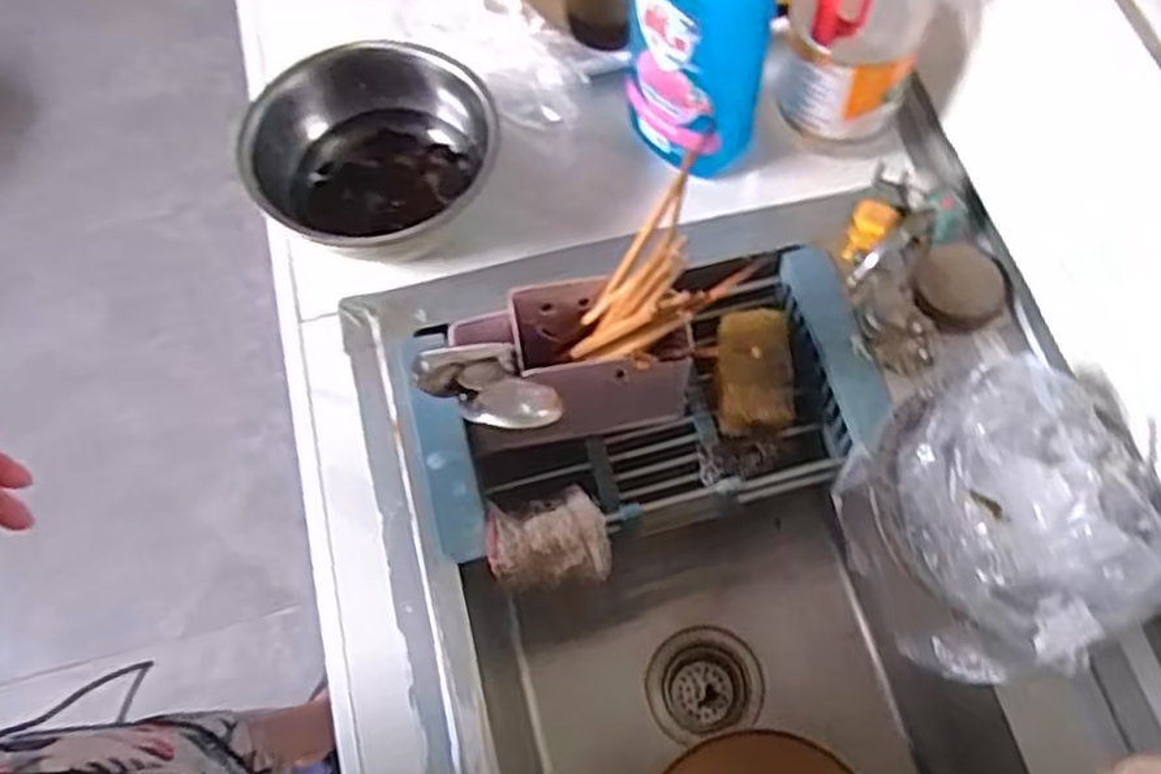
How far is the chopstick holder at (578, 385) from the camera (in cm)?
74.4
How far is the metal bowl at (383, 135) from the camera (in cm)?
76.6
